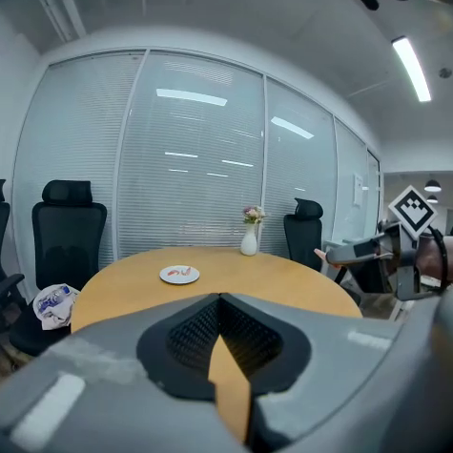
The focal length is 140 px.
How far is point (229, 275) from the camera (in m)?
0.577
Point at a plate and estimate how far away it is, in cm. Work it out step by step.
Position in the image: (178, 274)
Edge pixels: (159, 275), (198, 275)
Size in the image = 198 - 159 = 39 px
True size: about 15.0 cm
Distance from the camera = focal length * true size / size in the image = 140 * 15.0 / 39 = 53.8 cm
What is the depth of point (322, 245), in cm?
135.9
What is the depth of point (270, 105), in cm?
104.5
